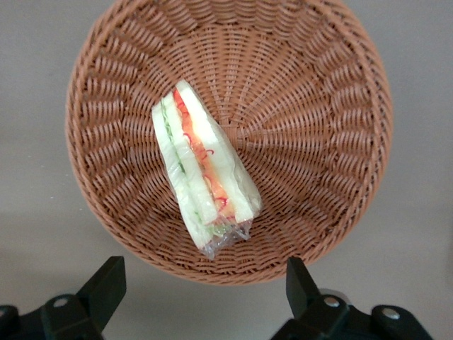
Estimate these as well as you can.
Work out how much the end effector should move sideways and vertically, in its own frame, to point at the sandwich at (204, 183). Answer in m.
It's 0.005 meters to the left and 0.038 meters up in the gripper's frame.
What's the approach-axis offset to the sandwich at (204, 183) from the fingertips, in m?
That'd be 0.047 meters.
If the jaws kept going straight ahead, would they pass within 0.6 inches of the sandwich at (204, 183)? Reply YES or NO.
NO
